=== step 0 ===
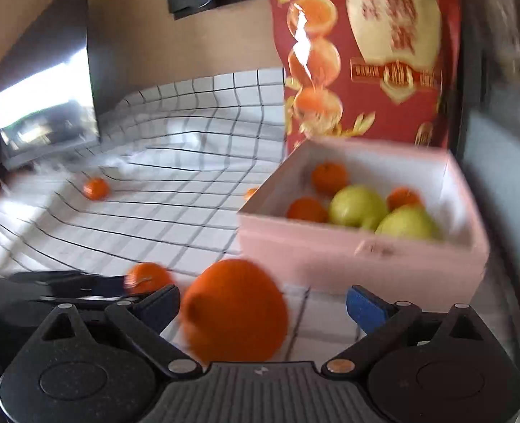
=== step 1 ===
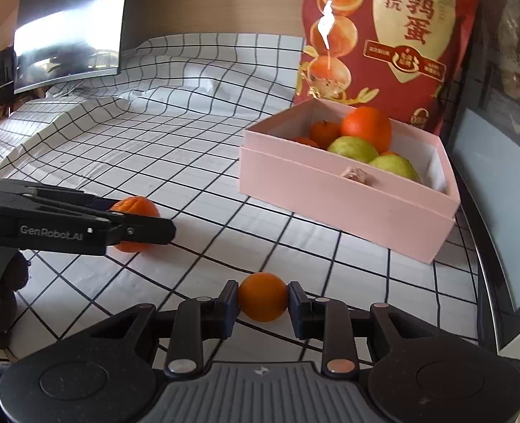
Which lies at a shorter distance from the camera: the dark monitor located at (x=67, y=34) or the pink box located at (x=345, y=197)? pink box
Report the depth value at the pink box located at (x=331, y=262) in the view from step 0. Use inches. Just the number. 7.6
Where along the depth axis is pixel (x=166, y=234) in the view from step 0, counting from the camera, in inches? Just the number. 12.5
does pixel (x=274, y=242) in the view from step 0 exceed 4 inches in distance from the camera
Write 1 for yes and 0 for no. 1
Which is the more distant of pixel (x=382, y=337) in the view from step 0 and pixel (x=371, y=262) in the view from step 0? pixel (x=371, y=262) in the view from step 0
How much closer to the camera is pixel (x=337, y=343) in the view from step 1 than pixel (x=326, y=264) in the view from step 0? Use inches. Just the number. 5.1
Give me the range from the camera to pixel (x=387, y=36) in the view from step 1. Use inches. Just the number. 11.0
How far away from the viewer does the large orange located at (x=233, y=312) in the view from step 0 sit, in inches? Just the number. 4.4
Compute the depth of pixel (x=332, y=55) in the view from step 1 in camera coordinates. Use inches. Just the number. 13.4
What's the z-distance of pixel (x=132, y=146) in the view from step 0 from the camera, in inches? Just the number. 21.1
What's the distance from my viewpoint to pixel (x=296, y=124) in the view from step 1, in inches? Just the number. 13.1
